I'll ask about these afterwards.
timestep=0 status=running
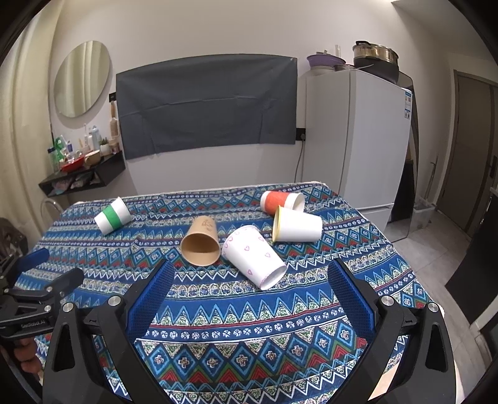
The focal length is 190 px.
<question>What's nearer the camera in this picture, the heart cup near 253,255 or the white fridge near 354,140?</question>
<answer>The heart cup</answer>
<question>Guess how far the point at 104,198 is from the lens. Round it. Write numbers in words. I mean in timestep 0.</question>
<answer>One hundred eighteen centimetres</answer>
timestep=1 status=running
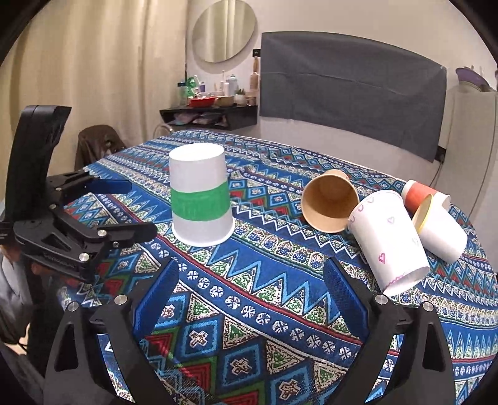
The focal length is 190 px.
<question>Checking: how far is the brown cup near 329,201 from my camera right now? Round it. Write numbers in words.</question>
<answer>Twenty-five centimetres</answer>
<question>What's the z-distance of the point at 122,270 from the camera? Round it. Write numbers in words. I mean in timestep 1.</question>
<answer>Fifteen centimetres</answer>
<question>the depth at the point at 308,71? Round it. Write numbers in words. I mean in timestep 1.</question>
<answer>Eighty-seven centimetres</answer>
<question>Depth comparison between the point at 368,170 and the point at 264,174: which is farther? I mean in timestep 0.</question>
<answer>The point at 264,174</answer>
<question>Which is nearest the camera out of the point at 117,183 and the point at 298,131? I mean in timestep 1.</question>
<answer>The point at 117,183</answer>
